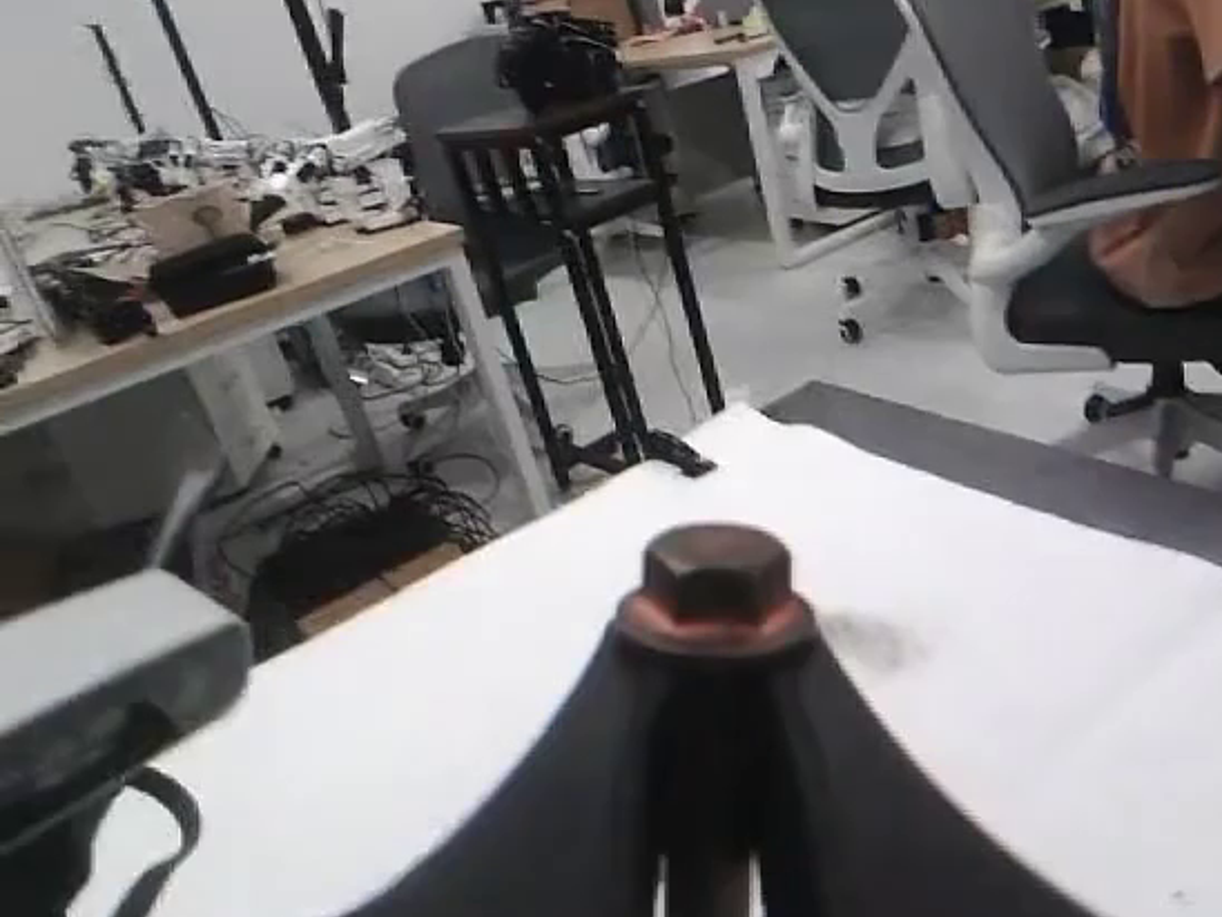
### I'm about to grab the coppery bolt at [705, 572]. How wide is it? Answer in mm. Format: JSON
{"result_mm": 14}

